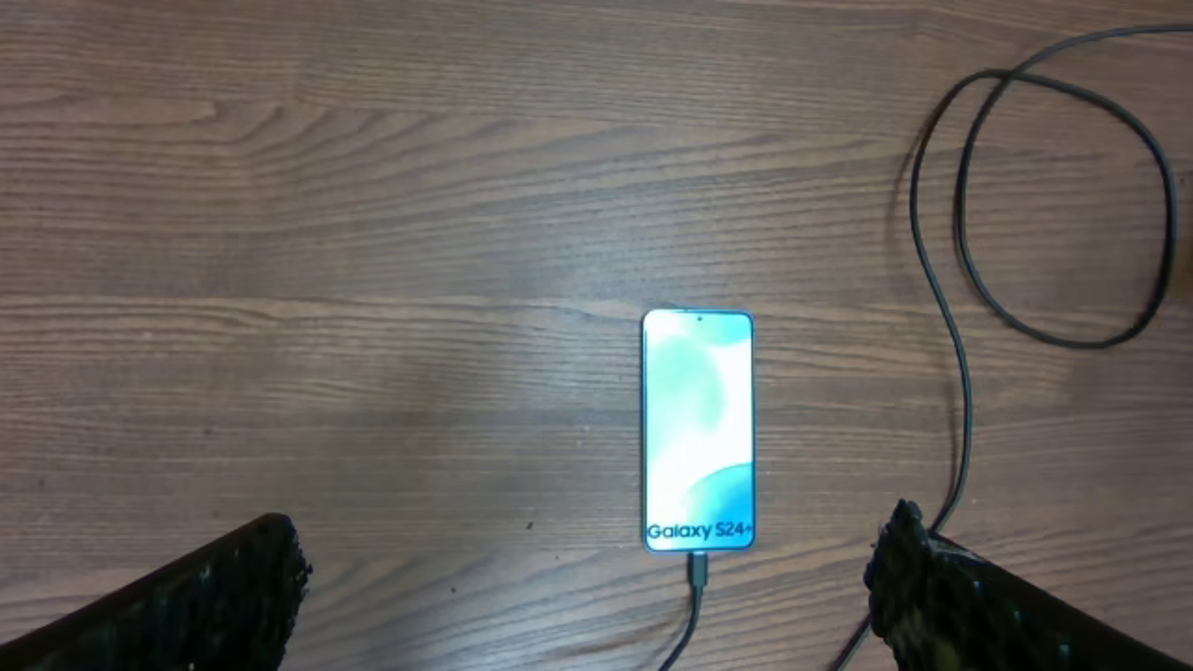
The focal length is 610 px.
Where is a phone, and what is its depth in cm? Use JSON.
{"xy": [698, 342], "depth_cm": 40.1}
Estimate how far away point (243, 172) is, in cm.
37.4
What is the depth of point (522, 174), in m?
0.399
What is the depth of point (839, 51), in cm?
43.5
